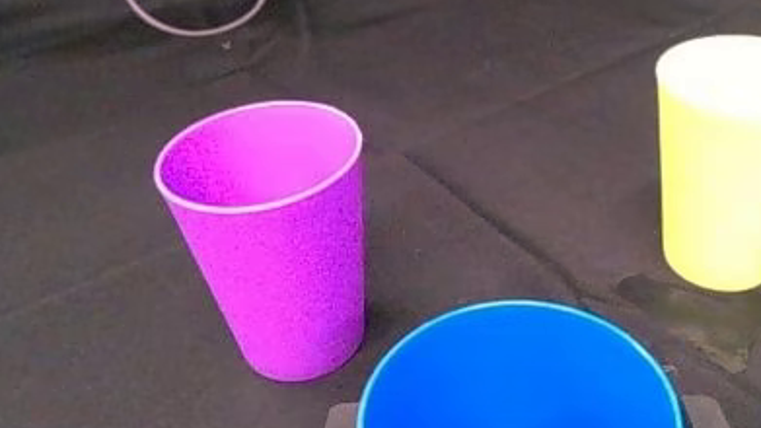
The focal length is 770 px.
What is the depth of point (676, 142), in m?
0.268
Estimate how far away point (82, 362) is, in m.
0.277
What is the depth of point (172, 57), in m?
0.492
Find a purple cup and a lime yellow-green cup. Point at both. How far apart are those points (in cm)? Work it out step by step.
Purple cup: pixel (261, 181), depth ≈ 27.3 cm
Lime yellow-green cup: pixel (750, 104), depth ≈ 25.0 cm
Difference in the image plane ≈ 16.8 cm
Depth difference = 27.3 − 25.0 = 2.3 cm
Distance = √(difference in the image plane² + depth difference²) = √(16.8² + 2.3²) = 17.0 cm
